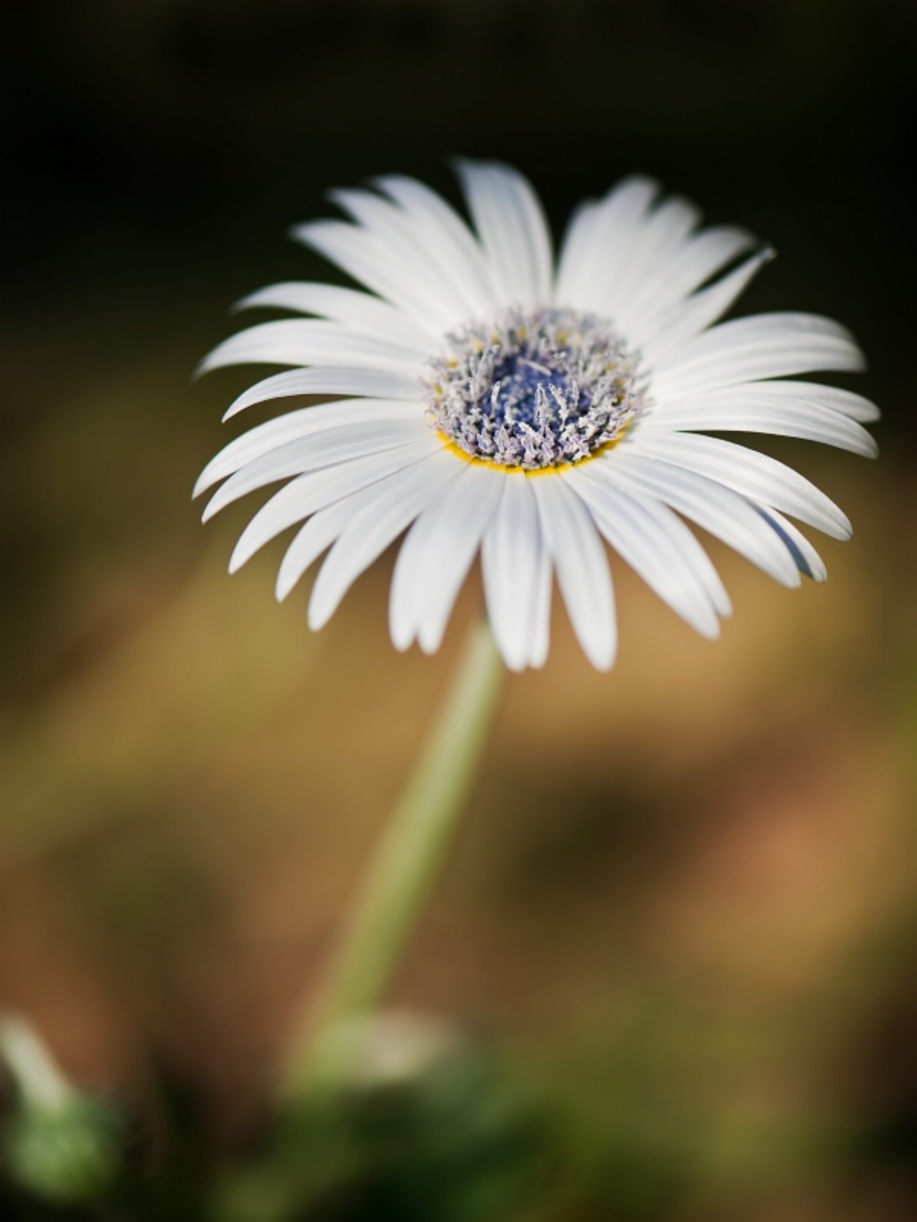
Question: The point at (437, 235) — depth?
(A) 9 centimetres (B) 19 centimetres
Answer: (B) 19 centimetres

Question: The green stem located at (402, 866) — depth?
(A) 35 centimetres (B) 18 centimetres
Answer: (B) 18 centimetres

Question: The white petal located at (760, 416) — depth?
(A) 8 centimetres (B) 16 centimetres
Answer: (B) 16 centimetres

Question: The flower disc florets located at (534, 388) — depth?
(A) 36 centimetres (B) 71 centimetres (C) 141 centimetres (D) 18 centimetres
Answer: (D) 18 centimetres

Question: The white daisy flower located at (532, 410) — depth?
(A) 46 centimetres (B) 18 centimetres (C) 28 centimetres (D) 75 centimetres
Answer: (B) 18 centimetres

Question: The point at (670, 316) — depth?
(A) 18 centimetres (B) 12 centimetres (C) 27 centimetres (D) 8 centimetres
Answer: (A) 18 centimetres

